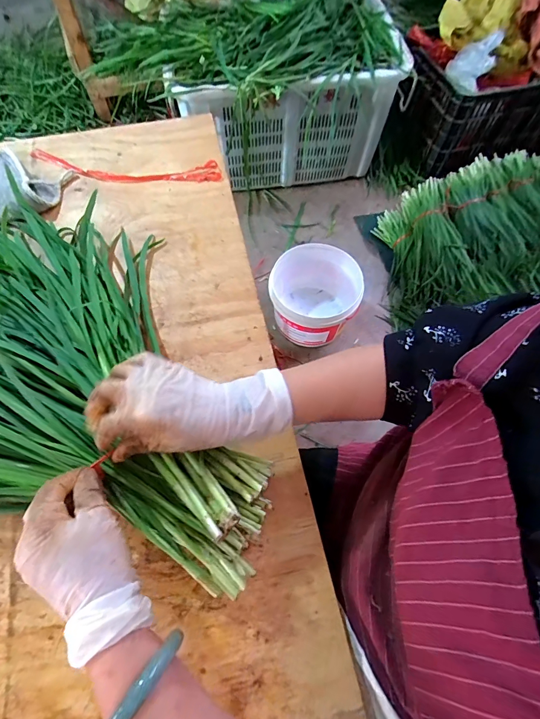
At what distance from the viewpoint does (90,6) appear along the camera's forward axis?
1814mm

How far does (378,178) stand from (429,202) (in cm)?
39.6

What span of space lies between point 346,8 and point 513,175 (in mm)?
734

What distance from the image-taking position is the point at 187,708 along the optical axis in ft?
0.73

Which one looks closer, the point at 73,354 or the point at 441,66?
the point at 73,354

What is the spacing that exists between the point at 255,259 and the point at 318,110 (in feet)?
1.55

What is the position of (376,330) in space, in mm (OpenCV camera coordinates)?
(306, -84, 1040)

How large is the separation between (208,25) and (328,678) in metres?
1.45

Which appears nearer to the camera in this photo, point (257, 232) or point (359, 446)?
point (359, 446)

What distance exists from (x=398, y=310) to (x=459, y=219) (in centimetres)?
30.6

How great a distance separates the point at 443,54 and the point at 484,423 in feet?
5.20

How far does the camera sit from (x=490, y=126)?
1.33 metres

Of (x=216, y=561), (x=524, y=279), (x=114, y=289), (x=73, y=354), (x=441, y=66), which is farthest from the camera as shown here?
(x=441, y=66)

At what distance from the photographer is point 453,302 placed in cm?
96.4

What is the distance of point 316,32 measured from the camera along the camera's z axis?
43.26 inches

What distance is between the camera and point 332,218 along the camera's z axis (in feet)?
4.26

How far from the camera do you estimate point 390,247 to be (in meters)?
1.22

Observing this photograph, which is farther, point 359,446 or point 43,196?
point 43,196

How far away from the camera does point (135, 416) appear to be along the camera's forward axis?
278 millimetres

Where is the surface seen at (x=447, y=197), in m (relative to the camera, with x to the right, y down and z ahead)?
(0.545, -0.499, 1.114)

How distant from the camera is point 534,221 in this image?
3.552ft

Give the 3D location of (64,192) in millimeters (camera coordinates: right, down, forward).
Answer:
(-327, -266, 576)

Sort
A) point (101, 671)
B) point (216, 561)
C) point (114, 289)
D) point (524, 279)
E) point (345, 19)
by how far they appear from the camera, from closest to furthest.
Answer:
1. point (101, 671)
2. point (216, 561)
3. point (114, 289)
4. point (524, 279)
5. point (345, 19)
